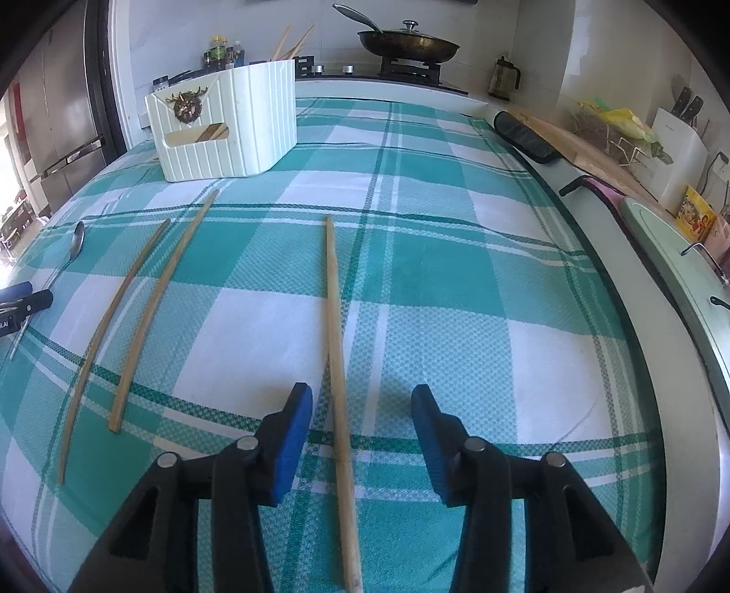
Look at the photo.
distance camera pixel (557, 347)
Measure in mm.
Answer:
145 mm
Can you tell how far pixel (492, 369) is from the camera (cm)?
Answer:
13.8 cm
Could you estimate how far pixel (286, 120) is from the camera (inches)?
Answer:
10.4 in
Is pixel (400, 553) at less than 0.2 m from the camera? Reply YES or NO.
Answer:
YES
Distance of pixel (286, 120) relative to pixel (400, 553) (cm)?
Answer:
38.9 cm
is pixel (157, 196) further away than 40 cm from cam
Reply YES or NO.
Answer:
NO
